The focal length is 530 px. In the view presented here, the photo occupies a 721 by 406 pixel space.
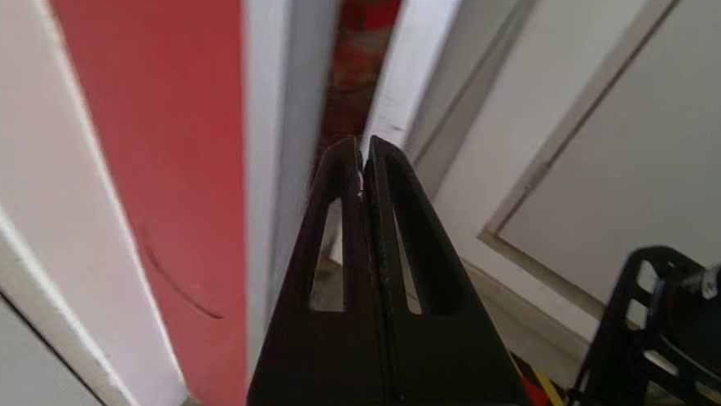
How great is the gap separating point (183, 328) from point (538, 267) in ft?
3.245

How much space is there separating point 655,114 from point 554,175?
0.810ft

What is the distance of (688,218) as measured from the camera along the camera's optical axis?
3.505 ft

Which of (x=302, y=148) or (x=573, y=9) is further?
(x=573, y=9)

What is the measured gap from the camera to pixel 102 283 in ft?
1.759

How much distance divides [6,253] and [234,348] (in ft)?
0.803

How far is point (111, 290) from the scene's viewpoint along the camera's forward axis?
560mm

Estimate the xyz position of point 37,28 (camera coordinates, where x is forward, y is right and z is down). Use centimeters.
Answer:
(31.6, -20.7, -11.2)

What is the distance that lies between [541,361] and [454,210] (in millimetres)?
497

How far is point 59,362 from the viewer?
0.620m

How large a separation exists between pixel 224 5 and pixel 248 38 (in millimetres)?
17

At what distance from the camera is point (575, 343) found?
147.6 centimetres

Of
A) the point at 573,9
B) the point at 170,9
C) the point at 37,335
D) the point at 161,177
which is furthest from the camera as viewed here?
the point at 573,9

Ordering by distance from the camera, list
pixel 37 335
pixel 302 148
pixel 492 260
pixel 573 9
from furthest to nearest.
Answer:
pixel 492 260 → pixel 573 9 → pixel 37 335 → pixel 302 148

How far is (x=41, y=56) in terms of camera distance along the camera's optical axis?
33.0 centimetres

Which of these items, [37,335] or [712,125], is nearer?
[37,335]

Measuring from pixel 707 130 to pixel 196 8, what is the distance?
947mm

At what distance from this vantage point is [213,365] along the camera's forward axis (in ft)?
2.233

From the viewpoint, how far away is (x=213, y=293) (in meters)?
0.486

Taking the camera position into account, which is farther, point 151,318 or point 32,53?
point 151,318

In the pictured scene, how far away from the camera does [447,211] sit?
135.6 centimetres

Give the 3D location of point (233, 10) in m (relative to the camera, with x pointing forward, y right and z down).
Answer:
(0.220, -0.055, -0.083)

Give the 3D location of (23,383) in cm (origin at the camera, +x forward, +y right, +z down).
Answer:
(57.6, -38.2, 20.4)
